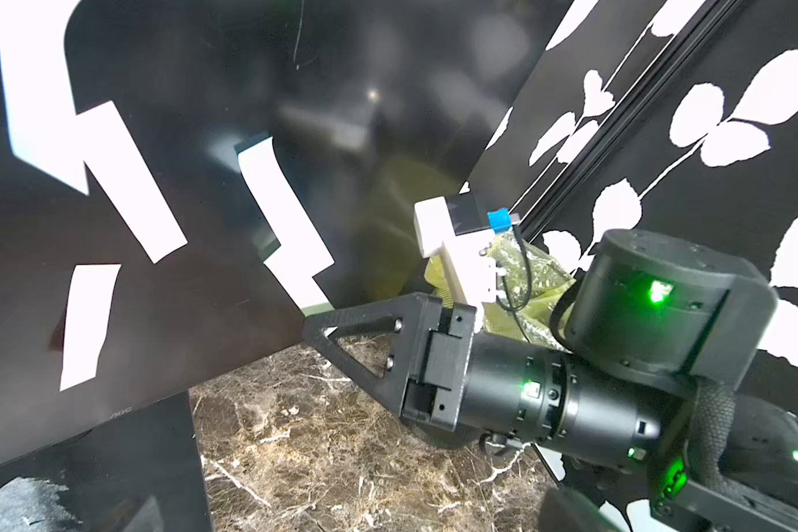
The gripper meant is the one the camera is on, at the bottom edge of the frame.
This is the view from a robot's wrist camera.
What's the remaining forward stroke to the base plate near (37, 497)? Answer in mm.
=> Roughly 179 millimetres
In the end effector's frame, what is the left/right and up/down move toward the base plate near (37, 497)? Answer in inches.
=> Left by 11.2 inches, then down by 9.2 inches
